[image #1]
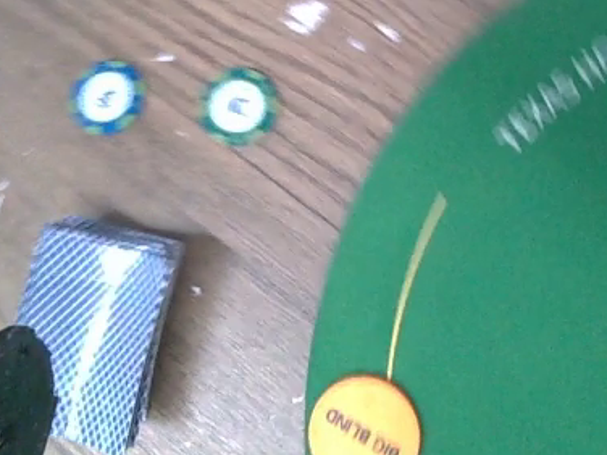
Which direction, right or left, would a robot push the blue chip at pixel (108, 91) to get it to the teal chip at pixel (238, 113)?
Right.
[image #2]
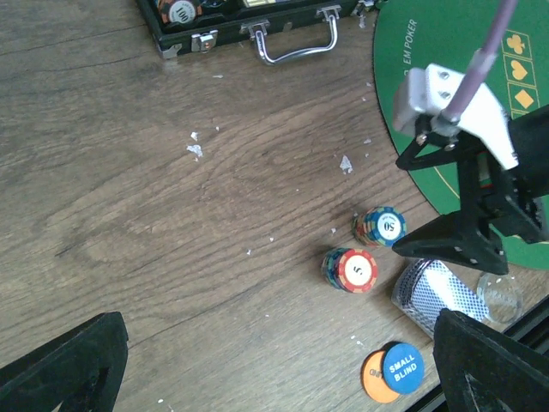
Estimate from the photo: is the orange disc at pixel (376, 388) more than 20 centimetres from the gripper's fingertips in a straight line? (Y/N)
Y.
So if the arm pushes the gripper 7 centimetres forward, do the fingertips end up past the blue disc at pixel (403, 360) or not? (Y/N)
N.
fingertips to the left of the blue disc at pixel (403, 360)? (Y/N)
Y.
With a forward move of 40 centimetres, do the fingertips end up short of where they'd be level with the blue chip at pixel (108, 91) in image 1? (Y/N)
N.
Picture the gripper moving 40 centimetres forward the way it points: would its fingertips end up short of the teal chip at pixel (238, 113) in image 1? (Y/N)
N.
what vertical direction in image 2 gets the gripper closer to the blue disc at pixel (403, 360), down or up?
Down.
